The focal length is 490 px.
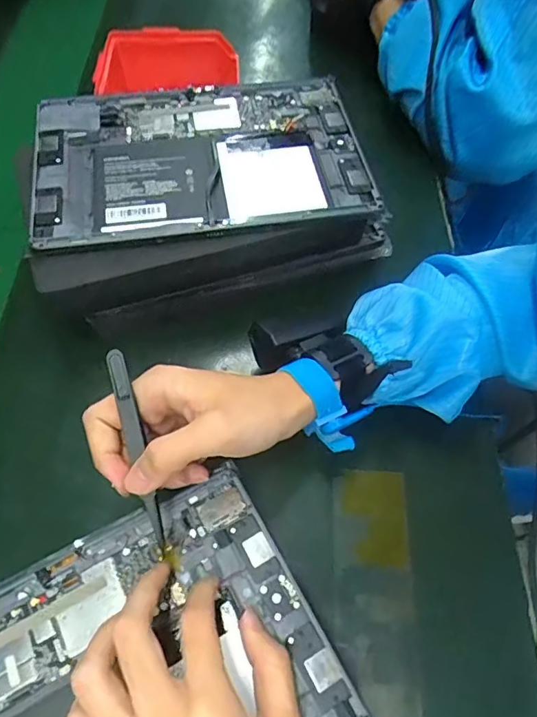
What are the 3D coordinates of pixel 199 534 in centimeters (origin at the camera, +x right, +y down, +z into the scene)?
(-4.2, 10.9, 30.3)

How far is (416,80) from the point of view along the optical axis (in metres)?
0.48

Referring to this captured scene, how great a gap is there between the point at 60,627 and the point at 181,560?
0.243 feet

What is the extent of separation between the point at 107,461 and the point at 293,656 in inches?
5.90

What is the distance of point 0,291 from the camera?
0.44 m

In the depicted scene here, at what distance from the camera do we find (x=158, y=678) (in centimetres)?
21.4

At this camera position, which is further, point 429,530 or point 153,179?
point 153,179

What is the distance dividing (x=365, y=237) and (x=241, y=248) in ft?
0.41

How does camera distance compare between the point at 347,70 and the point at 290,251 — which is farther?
the point at 347,70

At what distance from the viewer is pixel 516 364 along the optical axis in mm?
343

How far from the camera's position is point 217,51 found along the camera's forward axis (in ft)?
1.80

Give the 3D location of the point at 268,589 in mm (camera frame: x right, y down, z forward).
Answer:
(0, 136, 288)

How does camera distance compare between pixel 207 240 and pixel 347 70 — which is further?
pixel 347 70

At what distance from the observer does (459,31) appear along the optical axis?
1.561 feet

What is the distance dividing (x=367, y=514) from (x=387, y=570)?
0.04 meters

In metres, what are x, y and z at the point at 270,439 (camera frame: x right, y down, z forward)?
(0.001, 0.046, 0.280)

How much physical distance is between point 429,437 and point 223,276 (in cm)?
19.8

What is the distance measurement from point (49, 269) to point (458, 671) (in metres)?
0.37

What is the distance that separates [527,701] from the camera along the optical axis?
0.949ft

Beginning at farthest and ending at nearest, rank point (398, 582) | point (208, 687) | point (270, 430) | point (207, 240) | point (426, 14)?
point (426, 14), point (207, 240), point (398, 582), point (270, 430), point (208, 687)

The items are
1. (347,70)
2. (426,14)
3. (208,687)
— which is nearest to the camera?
(208,687)

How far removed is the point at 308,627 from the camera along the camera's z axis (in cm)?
27.8

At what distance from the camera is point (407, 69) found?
1.576 feet
